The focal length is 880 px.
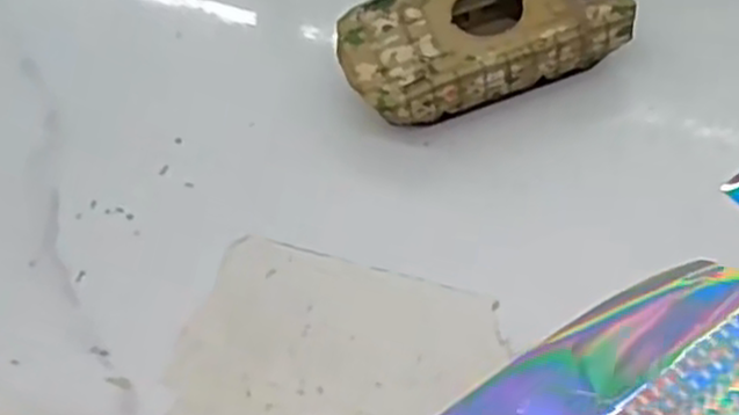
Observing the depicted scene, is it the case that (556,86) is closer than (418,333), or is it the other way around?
(418,333)

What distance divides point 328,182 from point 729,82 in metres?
0.145

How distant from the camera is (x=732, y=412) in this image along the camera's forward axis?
15.2cm

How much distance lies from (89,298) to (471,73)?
0.141 m

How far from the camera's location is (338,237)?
0.290 meters

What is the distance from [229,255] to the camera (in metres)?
0.293

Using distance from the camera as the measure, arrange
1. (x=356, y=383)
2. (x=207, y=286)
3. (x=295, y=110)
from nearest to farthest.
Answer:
(x=356, y=383)
(x=207, y=286)
(x=295, y=110)

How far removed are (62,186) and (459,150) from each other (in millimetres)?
138

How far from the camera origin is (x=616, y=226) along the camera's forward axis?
27.3 cm

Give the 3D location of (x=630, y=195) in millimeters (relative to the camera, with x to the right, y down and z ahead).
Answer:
(85, -4, 278)

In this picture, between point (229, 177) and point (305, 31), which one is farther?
point (305, 31)

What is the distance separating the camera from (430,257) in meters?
0.278

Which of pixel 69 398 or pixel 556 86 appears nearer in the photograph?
pixel 69 398

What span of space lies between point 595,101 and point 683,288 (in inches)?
5.43

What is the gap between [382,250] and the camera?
284 mm

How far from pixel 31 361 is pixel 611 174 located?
0.191 meters

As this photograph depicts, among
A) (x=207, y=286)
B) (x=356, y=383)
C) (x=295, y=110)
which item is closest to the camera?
(x=356, y=383)

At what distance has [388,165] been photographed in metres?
0.301

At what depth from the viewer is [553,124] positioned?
0.297 m

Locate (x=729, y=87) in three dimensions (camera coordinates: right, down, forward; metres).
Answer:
(0.127, -0.043, 0.296)

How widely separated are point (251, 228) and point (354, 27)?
3.12 inches

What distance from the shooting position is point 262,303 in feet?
0.920

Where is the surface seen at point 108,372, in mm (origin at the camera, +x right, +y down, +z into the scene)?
(-77, 50, 277)
